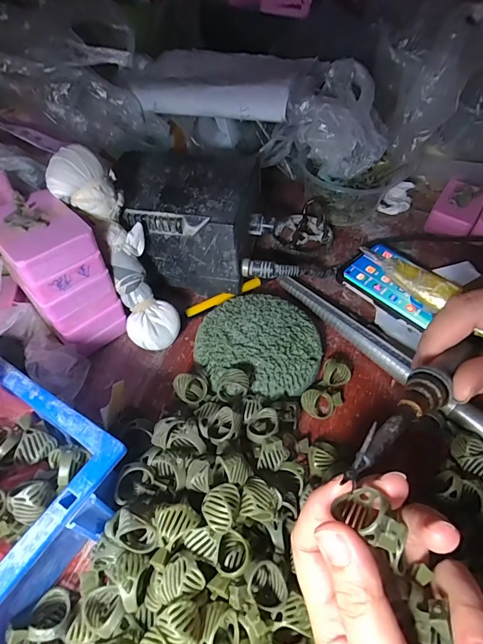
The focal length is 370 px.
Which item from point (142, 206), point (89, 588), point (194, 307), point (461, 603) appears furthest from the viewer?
point (194, 307)

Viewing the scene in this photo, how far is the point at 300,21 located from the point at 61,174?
0.40 m

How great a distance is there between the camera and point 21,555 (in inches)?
6.42

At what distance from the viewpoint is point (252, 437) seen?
241mm

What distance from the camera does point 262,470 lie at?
0.784ft

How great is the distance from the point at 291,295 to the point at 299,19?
1.220ft

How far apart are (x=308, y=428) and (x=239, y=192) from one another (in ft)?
0.67

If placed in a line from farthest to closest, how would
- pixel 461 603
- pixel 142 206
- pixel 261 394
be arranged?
1. pixel 142 206
2. pixel 261 394
3. pixel 461 603

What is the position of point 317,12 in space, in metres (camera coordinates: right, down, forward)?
(0.087, -0.356, 0.425)

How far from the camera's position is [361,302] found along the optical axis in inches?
14.58

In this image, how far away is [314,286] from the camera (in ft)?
1.25

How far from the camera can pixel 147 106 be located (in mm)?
418

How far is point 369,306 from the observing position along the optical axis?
0.37 metres

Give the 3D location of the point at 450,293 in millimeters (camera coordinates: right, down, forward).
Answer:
(125, -17, 221)

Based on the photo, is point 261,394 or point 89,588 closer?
point 89,588

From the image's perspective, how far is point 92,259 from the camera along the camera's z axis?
0.27 meters

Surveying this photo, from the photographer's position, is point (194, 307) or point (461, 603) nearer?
point (461, 603)

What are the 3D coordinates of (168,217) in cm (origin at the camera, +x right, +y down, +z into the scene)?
(-6.0, -8.5, 30.3)

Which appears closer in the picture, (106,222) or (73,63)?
(106,222)

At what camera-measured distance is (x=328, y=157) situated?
1.231 ft

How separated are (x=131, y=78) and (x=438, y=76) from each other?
350 mm

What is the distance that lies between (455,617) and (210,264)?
0.884 ft

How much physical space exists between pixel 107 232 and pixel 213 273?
96 millimetres
